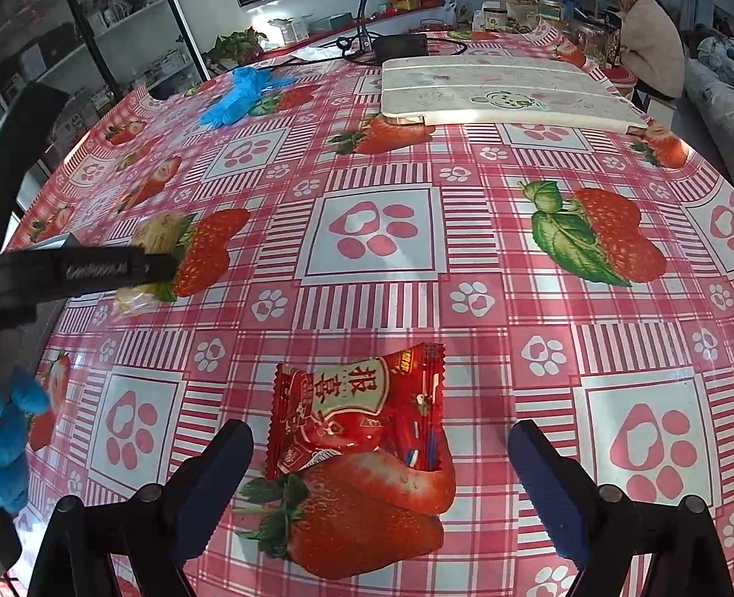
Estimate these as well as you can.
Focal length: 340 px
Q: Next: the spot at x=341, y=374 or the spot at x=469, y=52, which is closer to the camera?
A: spot at x=341, y=374
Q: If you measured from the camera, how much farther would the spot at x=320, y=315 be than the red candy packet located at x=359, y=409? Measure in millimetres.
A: 27
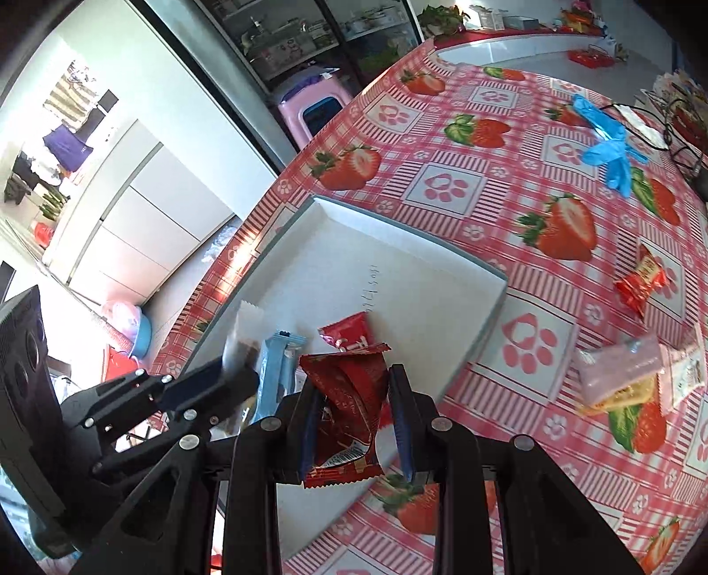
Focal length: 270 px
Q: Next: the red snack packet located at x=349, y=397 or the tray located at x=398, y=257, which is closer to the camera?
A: red snack packet
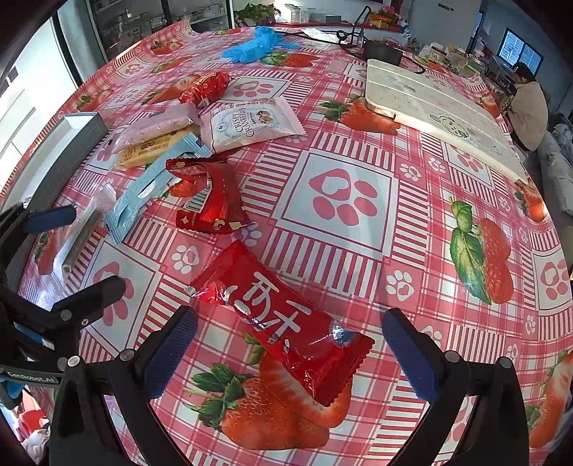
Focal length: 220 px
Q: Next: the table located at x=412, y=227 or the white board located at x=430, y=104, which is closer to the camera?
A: table
